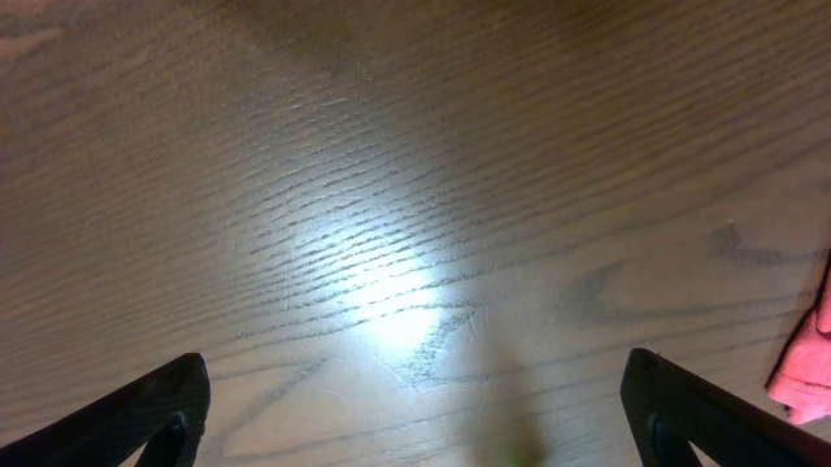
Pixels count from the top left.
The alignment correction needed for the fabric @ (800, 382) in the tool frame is 222mm right and 107mm down.
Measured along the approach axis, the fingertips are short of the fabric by 112mm.
